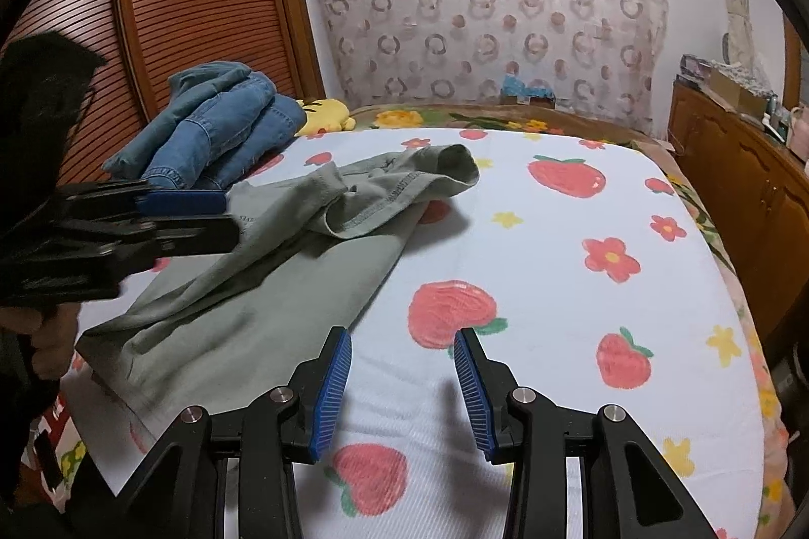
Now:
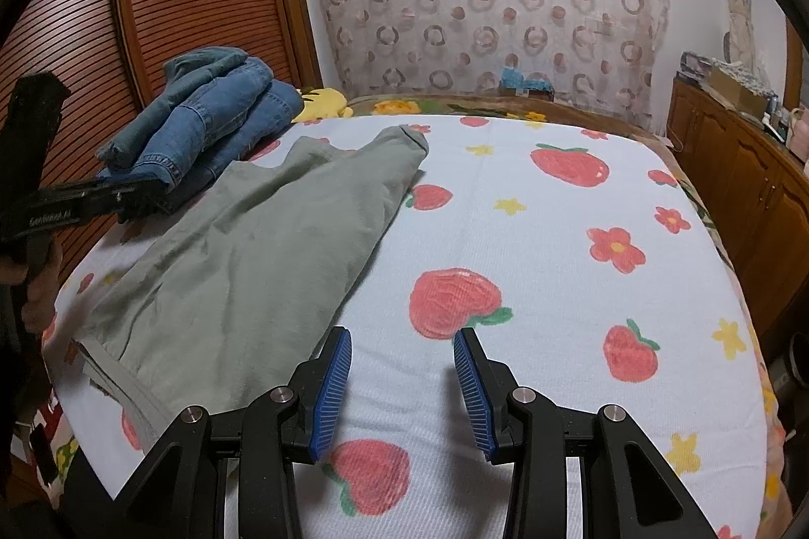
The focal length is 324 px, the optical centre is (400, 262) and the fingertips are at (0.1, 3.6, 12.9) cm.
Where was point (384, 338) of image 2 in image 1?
[384, 348]
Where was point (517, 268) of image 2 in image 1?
[513, 280]
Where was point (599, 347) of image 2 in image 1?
[592, 356]
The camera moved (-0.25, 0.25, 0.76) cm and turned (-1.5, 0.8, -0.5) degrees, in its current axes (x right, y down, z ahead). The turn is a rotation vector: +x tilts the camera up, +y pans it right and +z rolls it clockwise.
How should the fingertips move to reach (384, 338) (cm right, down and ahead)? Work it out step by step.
In image 1: (384, 348)
Lens distortion: small
With the camera's turn undone = (384, 348) rotated by (1.5, -0.8, 0.5) degrees = (379, 339)
Disparity in x = 379 - 384 = -5 px, too small to triangulate
Estimated depth ≈ 14.8 cm
Right of the camera = (x - centre x) × depth / focal length = (384 - 400) × 14.8 / 324 = -0.7 cm
Down from the camera = (y - centre y) × depth / focal length = (338 - 262) × 14.8 / 324 = 3.5 cm
From the fingertips = (right, down, depth) - fingertips = (-0.7, 3.5, 14.8) - (0.1, 3.6, 12.9) = (-0.8, -0.1, 1.9) cm
Would the fingertips close on that exact spot? no
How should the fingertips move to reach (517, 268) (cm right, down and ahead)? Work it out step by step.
In image 1: (513, 280)
Lens distortion: small
With the camera's turn undone = (513, 280) rotated by (1.5, -0.8, 0.5) degrees = (508, 272)
Disparity in x = 508 - 517 = -9 px, too small to triangulate
Estimated depth ≈ 16.8 cm
Right of the camera ≈ 6.3 cm
Down from the camera ≈ 0.3 cm
From the fingertips = (right, down, depth) - fingertips = (6.3, 0.3, 16.8) - (0.1, 3.6, 12.9) = (6.2, -3.3, 3.9) cm
Would the fingertips close on that exact spot? no
